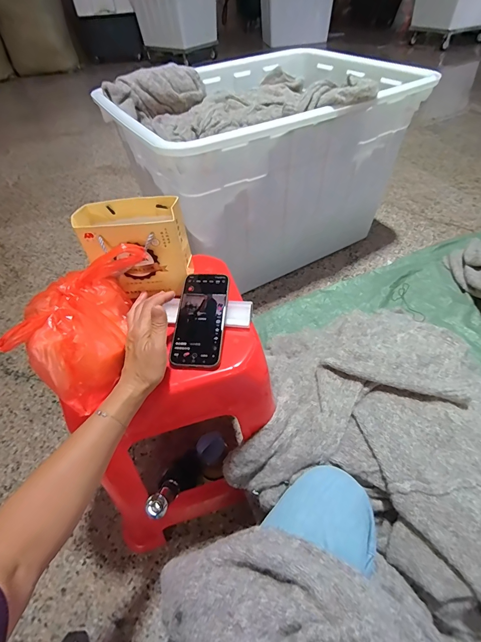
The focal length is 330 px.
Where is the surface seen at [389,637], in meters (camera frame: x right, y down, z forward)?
(0.160, 0.341, 0.357)

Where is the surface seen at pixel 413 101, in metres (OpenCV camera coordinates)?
(0.525, -0.665, 1.003)

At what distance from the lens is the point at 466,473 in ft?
1.713

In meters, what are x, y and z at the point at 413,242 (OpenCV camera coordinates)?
(0.729, -0.332, 1.391)

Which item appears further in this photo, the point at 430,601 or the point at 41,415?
the point at 41,415

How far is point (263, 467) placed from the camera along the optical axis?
1.942ft

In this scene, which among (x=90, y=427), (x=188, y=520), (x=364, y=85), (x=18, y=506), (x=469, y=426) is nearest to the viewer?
(x=18, y=506)

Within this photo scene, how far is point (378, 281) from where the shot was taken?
4.090ft

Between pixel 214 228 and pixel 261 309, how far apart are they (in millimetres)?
362

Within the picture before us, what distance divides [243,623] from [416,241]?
1.439 meters

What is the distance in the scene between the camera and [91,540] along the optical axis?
75.4 cm

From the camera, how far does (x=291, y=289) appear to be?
4.209ft

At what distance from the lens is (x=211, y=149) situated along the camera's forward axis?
780mm

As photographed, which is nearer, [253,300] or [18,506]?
[18,506]

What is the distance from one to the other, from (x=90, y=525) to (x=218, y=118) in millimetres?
1311

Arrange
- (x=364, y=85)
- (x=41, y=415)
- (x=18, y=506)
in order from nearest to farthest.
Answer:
(x=18, y=506), (x=364, y=85), (x=41, y=415)

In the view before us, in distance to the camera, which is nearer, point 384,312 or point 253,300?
point 384,312

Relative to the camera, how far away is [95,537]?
0.760m

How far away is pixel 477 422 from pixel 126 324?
61.0cm

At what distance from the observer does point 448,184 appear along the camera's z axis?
164.1 cm

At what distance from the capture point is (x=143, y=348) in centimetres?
41.7

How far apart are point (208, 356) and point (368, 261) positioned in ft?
3.499

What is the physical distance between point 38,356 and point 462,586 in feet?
2.196
